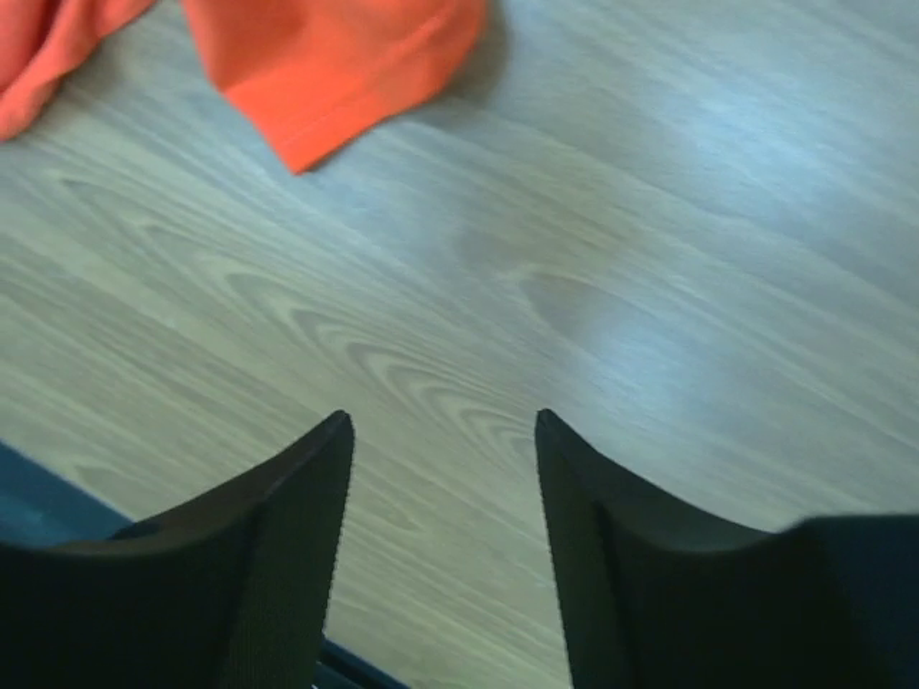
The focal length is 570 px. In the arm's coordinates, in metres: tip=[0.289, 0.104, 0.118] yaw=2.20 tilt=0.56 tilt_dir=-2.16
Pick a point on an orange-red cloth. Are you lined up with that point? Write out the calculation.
Orange-red cloth: at (313, 71)
Where the gripper would land: (499, 315)
Gap right in the image ≈ -0.070 m
Gap up in the image ≈ 0.096 m
Image right, in the arm's axes = (cos(yaw), sin(yaw)) = (cos(2.20), sin(2.20)) = (-0.589, 0.808)
Image up, in the arm's axes = (-sin(yaw), cos(yaw)) = (-0.808, -0.589)
Move = gap right × image right + gap up × image up = -0.070 × (-0.589, 0.808) + 0.096 × (-0.808, -0.589) = (-0.036, -0.113) m
Target = tip + move = (0.289, 0.104) + (-0.036, -0.113) = (0.253, -0.009) m
Length of the move = √((-0.036)² + (-0.113)²) = 0.119 m
Lined up (within 0.02 m)? 0.119 ≥ 0.02, so no
